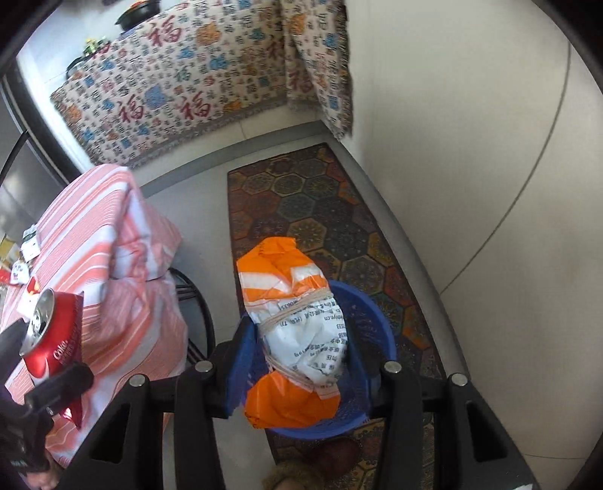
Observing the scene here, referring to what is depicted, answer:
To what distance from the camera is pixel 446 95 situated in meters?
0.246

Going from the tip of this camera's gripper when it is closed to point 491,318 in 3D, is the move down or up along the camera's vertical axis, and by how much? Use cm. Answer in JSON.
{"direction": "down", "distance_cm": 7.0}

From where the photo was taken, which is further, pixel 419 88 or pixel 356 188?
pixel 356 188

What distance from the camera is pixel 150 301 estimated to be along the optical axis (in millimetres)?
334

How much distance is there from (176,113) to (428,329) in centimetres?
111.2

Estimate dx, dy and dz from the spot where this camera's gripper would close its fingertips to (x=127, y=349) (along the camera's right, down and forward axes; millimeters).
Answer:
(-247, 94, 127)

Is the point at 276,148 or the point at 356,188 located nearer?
the point at 356,188

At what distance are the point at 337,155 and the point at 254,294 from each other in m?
0.944

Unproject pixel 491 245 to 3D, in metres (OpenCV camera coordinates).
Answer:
(0.314, -0.023, 0.278)

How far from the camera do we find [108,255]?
0.736ft

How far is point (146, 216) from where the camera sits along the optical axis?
1.284 ft

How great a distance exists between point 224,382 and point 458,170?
427 millimetres

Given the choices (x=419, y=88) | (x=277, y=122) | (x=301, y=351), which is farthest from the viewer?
(x=277, y=122)

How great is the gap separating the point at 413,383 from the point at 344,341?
41 mm

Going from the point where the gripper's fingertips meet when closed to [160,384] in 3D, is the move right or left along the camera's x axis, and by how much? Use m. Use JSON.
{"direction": "left", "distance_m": 0.052}

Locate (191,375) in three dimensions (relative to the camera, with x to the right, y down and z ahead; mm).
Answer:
(-38, 42, 72)

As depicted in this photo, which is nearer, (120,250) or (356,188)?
(120,250)

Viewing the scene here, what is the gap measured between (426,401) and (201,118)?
101.4 cm

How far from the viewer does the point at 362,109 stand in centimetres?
52.8

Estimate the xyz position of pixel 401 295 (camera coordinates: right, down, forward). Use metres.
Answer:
(0.285, 0.097, 0.583)

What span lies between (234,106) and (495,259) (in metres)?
0.963

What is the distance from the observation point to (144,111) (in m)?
0.614

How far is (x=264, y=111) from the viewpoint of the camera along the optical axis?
0.830 metres

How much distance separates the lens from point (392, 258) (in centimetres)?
64.2

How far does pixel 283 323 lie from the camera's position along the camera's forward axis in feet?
0.341

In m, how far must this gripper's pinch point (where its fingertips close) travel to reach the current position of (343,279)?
0.524

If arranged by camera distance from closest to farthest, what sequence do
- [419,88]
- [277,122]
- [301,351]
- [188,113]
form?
1. [301,351]
2. [419,88]
3. [188,113]
4. [277,122]
